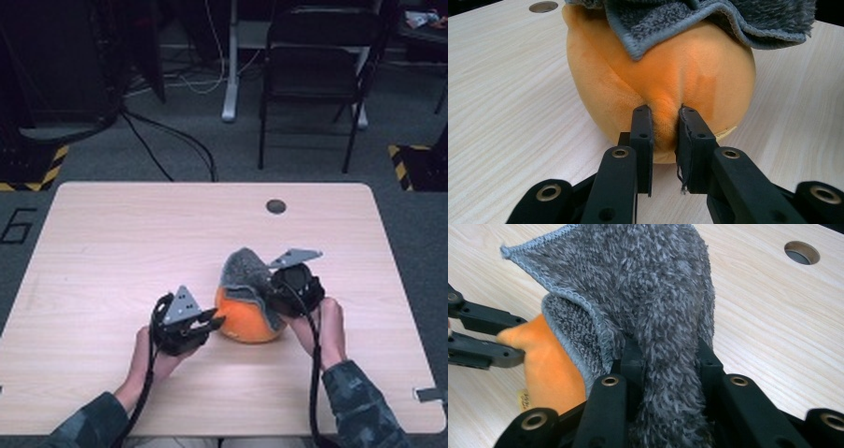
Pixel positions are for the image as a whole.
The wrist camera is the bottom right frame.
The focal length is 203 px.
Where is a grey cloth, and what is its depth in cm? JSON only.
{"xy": [643, 285], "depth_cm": 9.4}
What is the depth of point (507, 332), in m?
0.127
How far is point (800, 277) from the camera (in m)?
0.270
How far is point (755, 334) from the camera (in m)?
0.230
